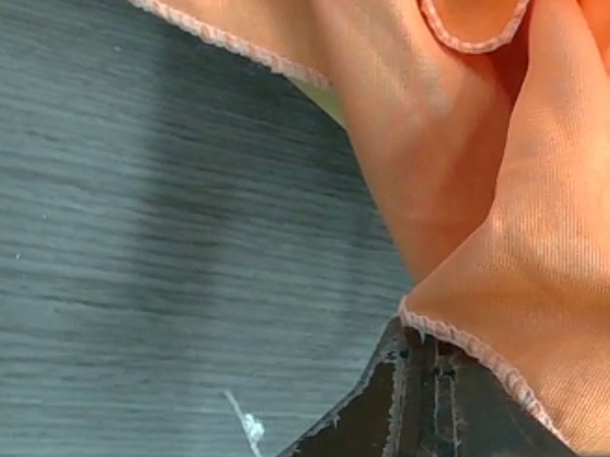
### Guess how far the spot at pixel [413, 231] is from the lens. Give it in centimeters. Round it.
15 cm

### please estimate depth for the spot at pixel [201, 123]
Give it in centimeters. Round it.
24 cm

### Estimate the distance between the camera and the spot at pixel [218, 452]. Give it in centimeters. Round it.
24 cm

